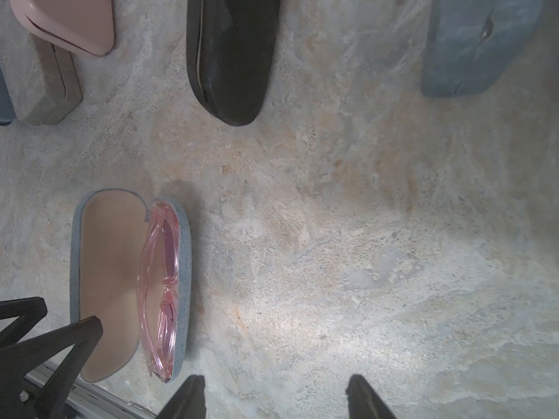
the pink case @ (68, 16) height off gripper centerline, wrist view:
14.3 cm up.
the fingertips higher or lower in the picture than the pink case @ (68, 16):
Lower.
